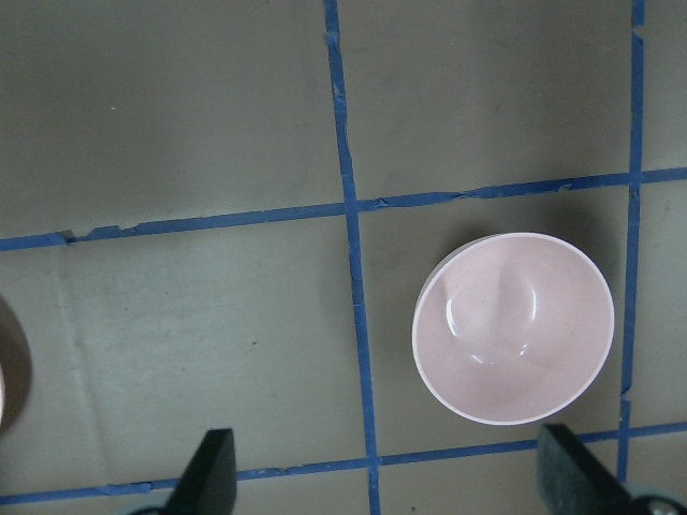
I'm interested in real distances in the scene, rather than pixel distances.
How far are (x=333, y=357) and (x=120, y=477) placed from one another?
0.228 m

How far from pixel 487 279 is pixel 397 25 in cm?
21.6

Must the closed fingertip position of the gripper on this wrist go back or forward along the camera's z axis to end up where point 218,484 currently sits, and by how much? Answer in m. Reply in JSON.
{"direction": "back", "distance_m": 0.033}

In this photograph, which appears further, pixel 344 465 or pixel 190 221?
pixel 344 465

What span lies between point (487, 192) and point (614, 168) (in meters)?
0.105

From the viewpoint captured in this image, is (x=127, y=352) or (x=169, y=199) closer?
(x=169, y=199)

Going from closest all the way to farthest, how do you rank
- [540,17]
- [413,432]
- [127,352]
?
[540,17] → [127,352] → [413,432]

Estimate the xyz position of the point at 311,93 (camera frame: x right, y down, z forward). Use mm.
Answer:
(-29, -124, 383)

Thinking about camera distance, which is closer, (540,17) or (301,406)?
(540,17)

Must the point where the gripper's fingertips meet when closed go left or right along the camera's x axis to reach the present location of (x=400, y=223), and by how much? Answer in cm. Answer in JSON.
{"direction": "right", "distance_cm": 3.1}

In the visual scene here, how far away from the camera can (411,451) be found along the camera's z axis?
1.503 feet

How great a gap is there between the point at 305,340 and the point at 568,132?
27.6 centimetres

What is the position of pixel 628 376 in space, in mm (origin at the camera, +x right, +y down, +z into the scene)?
(253, 111, 449)

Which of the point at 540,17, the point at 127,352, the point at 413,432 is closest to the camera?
the point at 540,17

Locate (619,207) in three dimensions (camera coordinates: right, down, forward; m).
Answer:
(0.225, -0.039, 0.412)

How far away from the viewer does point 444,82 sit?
38.4 cm

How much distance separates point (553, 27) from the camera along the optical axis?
14.85 inches

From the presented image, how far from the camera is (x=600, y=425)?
1.509 feet

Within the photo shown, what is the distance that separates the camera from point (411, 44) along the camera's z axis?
377mm

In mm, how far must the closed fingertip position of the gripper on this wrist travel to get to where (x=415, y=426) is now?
313

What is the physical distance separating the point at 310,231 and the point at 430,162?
4.40 inches

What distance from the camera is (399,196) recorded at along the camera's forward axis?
15.88 inches

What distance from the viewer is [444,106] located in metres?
0.388

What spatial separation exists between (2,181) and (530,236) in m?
0.407

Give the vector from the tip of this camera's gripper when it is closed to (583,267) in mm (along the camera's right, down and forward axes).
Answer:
(159, -50, 202)

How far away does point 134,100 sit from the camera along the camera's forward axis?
380 millimetres

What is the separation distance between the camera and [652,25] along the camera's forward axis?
0.379 m
